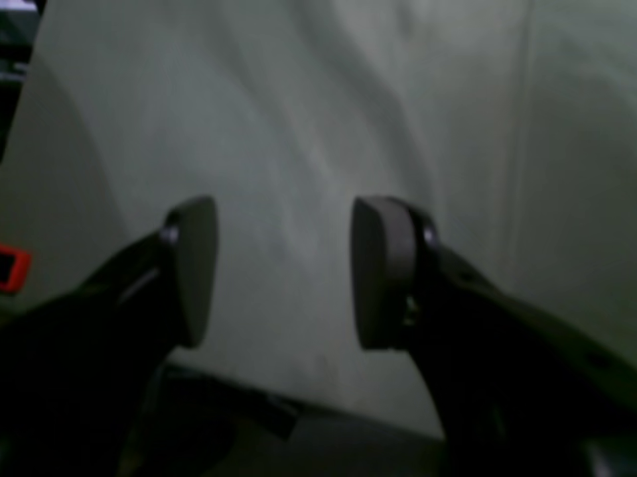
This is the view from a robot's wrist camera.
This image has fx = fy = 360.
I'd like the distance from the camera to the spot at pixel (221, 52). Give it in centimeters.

roughly 24.4 centimeters

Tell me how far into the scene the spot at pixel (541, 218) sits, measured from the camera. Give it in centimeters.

roughly 20.1 centimeters

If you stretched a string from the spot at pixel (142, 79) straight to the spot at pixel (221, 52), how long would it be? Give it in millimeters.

roughly 62 millimeters

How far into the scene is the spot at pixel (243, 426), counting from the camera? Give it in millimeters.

roughly 961 millimeters

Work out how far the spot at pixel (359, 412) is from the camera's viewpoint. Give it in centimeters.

roughly 19.9 centimeters

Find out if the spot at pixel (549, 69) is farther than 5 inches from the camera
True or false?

true

